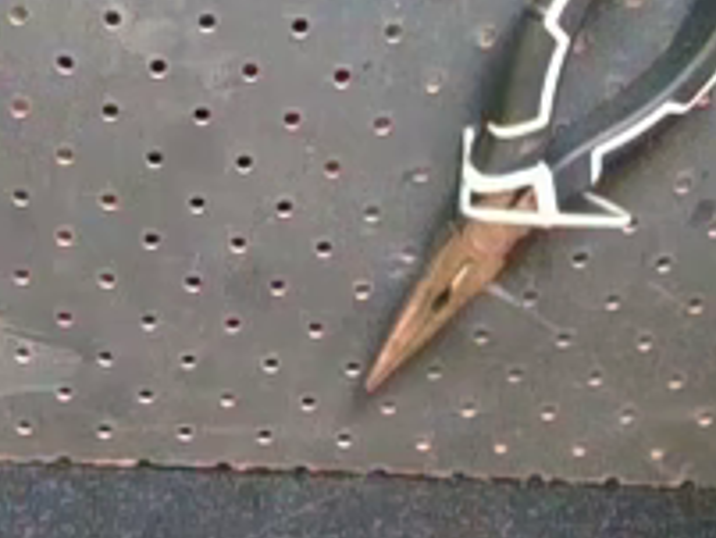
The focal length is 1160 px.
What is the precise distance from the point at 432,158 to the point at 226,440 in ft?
0.367

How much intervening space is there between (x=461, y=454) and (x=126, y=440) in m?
0.111

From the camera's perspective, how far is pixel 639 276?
373 millimetres

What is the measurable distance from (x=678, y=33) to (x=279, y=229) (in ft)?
0.405

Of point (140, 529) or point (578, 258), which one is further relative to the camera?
point (578, 258)

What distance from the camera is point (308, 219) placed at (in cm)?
35.0

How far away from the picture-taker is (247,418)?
0.373 metres

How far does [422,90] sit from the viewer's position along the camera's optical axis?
0.340m

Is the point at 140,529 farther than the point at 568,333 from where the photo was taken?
No

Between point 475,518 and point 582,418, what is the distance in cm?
4.9

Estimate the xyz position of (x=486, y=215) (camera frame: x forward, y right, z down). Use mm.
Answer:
(335, 34, -14)

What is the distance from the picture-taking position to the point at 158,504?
1.171 feet

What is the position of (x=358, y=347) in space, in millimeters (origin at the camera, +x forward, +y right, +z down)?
(368, -1, 25)

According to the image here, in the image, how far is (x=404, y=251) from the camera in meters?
0.359

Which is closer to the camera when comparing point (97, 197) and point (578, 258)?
point (97, 197)

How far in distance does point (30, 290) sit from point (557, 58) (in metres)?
0.166

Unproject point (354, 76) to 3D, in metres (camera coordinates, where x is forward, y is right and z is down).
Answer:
(0.336, -0.002, -0.054)

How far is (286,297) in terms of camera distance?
35.9 centimetres

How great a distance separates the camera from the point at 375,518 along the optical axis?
14.42 inches

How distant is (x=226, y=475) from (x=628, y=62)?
0.175 meters

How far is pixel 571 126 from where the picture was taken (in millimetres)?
350
